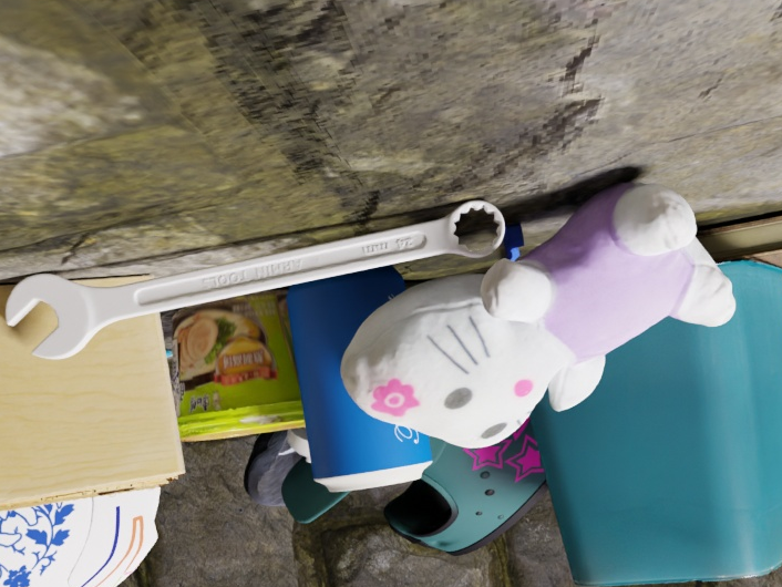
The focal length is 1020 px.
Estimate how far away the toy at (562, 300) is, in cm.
58.0
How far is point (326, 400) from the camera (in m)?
0.629
